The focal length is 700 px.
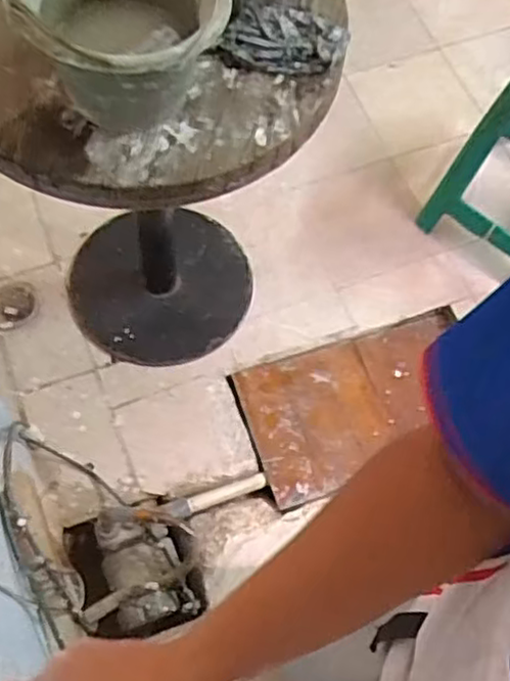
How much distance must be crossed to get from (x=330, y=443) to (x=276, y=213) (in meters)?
0.609

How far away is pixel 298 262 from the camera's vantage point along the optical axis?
1.708 metres

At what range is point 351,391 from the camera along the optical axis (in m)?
1.584

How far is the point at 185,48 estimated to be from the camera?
78.0 centimetres

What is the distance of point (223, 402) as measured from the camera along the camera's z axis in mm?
1538

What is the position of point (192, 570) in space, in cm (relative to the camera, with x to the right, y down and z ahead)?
(-12.5, 46.2, 136.8)

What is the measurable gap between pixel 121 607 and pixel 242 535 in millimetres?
277

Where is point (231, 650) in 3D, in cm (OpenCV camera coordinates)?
(-1.5, 19.6, 42.7)

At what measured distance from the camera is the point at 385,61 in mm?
2025

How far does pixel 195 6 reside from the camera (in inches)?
36.77

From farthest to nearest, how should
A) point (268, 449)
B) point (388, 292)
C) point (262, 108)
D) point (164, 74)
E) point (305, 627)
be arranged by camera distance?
point (388, 292) → point (268, 449) → point (262, 108) → point (164, 74) → point (305, 627)

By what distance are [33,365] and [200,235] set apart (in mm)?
499

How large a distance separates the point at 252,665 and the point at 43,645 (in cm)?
60.5

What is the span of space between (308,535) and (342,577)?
3.5 cm

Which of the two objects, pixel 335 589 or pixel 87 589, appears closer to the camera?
pixel 335 589

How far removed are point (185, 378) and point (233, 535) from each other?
36.9 centimetres

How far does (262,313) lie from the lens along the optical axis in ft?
5.368

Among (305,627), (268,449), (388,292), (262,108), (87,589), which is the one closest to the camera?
(305,627)

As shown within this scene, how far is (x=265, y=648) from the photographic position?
0.430 m

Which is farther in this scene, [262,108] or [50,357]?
[50,357]

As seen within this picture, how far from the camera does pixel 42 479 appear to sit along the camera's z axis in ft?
4.644

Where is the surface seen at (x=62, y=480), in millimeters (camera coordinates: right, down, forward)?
(-404, 295, 1443)

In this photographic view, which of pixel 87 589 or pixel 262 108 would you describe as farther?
pixel 87 589
